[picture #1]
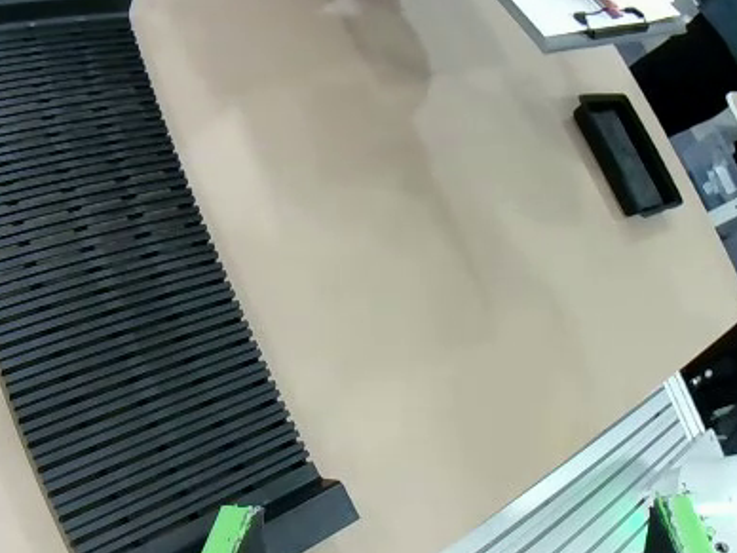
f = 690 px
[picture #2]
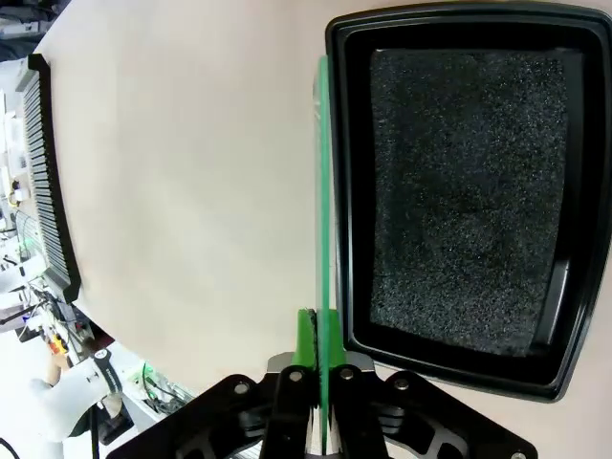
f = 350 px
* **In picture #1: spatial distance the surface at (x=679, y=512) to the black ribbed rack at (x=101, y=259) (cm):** 41.5
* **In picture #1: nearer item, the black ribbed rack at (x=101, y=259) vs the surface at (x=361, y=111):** black ribbed rack at (x=101, y=259)
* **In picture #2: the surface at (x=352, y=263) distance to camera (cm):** 18.9
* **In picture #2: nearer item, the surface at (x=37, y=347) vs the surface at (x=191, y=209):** surface at (x=191, y=209)
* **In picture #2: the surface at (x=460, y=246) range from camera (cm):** 16.3
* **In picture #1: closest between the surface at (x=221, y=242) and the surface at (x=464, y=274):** surface at (x=221, y=242)
